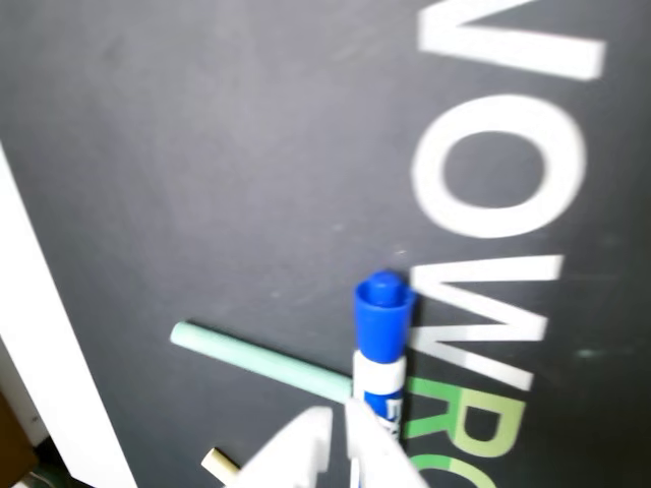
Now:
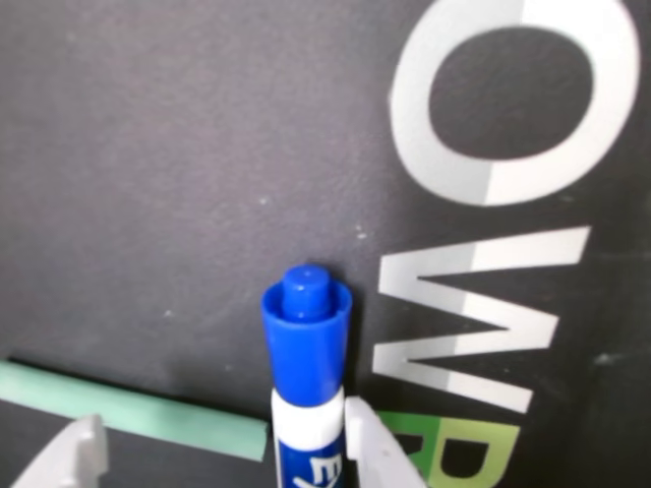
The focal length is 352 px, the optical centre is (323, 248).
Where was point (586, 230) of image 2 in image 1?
[561, 257]
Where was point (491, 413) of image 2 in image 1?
[501, 388]
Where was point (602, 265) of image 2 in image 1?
[576, 283]
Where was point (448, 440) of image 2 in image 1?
[468, 407]
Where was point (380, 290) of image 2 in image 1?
[414, 289]
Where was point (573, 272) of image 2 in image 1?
[554, 286]
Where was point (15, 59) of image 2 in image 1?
[204, 146]
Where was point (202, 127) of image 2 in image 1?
[304, 185]
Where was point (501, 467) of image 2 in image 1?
[512, 435]
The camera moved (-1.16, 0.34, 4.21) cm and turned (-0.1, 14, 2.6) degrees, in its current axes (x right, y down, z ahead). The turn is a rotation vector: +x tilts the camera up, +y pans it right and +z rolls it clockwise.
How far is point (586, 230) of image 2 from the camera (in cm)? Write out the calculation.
Same point in image 1: (561, 257)
Lens distortion: small
Without the rotation = (561, 257) rotated by (0.1, -14, -2.6) degrees = (452, 248)
Shift in x = 452 - 586 = -134 px
Pixels from centre = 452 - 323 = 129 px
Depth = (focal length * move right - pixels from centre * move ahead) / shift = (352 * (-1.16) - 129 * 4.21) / (-134) = (-408.32 - 543.09) / (-134) = -951.41 / (-134) = 7.1 cm
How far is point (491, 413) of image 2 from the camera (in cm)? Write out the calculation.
Same point in image 1: (501, 388)
Lens distortion: small
Without the rotation = (501, 388) rotated by (0.1, -14, -2.6) degrees = (408, 370)
Shift in x = 408 - 491 = -83 px
Pixels from centre = 408 - 323 = 85 px
Depth = (focal length * move right - pixels from centre * move ahead) / shift = (352 * (-1.16) - 85 * 4.21) / (-83) = (-408.32 - 357.85) / (-83) = -766.17 / (-83) = 9.2 cm
